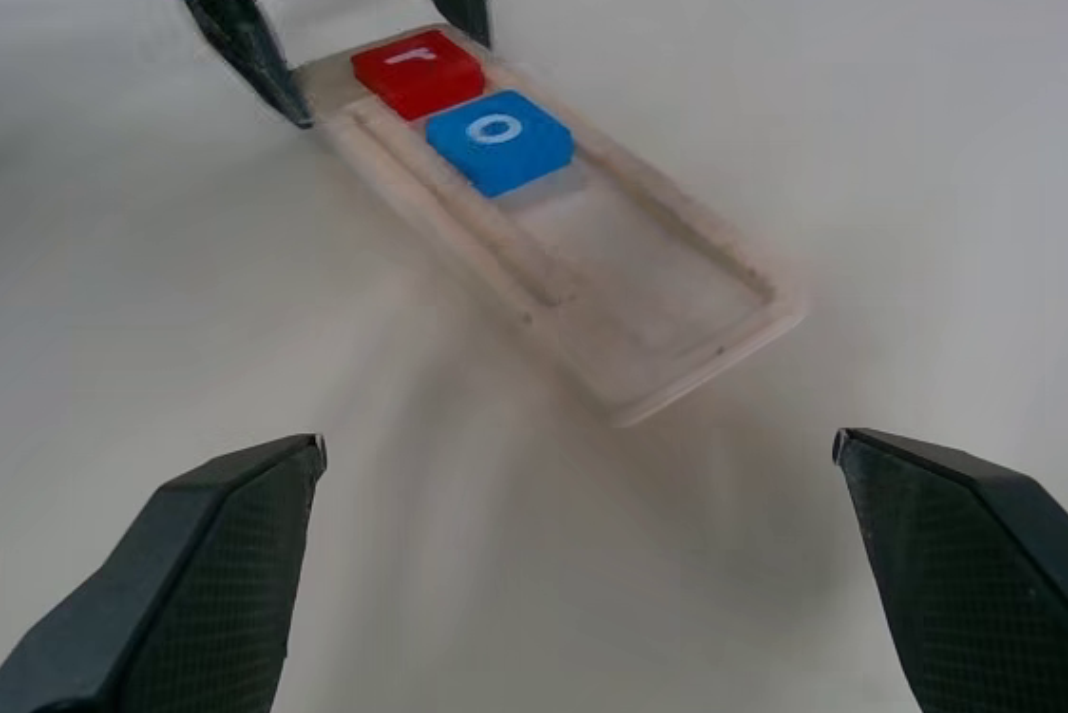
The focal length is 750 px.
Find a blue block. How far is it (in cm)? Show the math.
Position in the image: (496, 139)
Endpoints: (452, 162), (552, 117)
Size in the image = sqrt((552 - 452)**2 + (162 - 117)**2) = 110 px
True size ~ 3.6 cm
Distance = focal length * true size / size in the image = 750 * 3.6 / 110 = 24.5 cm
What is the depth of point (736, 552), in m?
0.154
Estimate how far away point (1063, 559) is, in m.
0.065
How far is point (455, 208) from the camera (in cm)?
22.2
